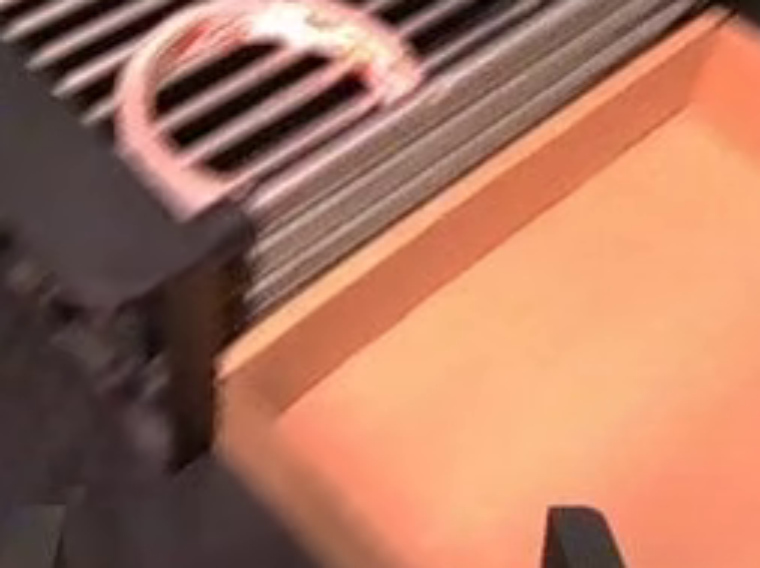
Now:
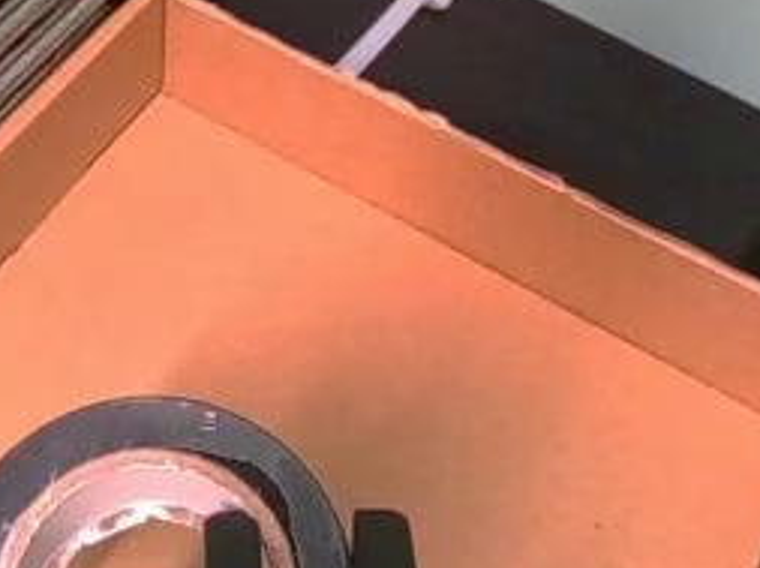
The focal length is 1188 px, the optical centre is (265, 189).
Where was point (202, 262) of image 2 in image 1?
[706, 248]
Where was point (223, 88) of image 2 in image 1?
[747, 113]
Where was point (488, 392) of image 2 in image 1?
out of view
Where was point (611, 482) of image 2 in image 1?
out of view
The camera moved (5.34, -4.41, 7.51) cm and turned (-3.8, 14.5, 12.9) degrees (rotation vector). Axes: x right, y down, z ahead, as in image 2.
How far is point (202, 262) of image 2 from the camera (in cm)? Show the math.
Match in image 1: (706, 248)
Lens distortion: small
Without the rotation = (706, 248) rotated by (3.8, -14.5, -12.9) degrees = (383, 107)
Disparity in x = 383 − 202 = 181 px
Pixels from centre = 383 − 265 = 118 px
Depth = (focal length × move right − pixels from centre × move ahead) / disparity = (1188 × 5.34 − 118 × 7.51) / 181 = (6343.92 − 886.18) / 181 = 5457.74 / 181 = 30.2 cm
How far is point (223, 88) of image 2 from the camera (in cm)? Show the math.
Match in image 1: (747, 113)
Lens distortion: small
Without the rotation = (747, 113) rotated by (3.8, -14.5, -12.9) degrees = (393, -27)
Disparity in x = 393 − 223 = 170 px
Pixels from centre = 393 − 265 = 128 px
Depth = (focal length × move right − pixels from centre × move ahead) / disparity = (1188 × 5.34 − 128 × 7.51) / 170 = (6343.92 − 961.28) / 170 = 5382.64 / 170 = 31.7 cm
